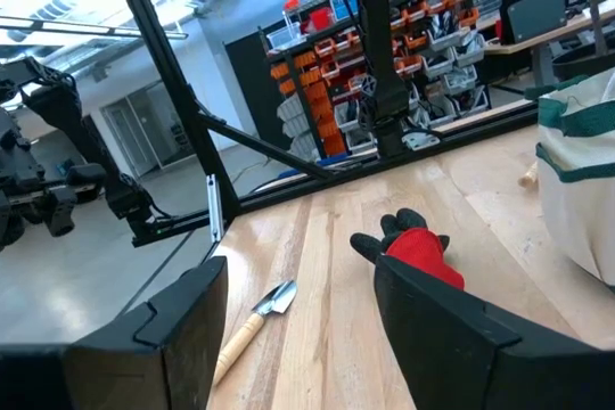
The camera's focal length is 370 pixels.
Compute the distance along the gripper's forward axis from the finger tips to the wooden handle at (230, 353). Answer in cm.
Around 20.4 centimetres to go.

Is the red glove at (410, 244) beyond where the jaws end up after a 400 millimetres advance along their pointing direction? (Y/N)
N

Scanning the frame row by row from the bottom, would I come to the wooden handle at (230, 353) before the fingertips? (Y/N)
Y.

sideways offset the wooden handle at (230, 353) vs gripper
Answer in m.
0.045 metres to the left to line up with the wooden handle at (230, 353).

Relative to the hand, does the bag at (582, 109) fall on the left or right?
Confirmed: right.

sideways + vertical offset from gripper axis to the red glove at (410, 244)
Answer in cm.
To center the red glove at (410, 244) on the tool axis, the gripper moves 12.2 centimetres to the right and 9.3 centimetres down.

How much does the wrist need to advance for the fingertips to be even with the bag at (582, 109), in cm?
The bag at (582, 109): 16.3 centimetres.

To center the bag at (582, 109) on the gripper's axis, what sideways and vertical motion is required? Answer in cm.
To line the gripper up with the bag at (582, 109) in its own frame, it should move 20.8 centimetres to the right and 3.0 centimetres up.

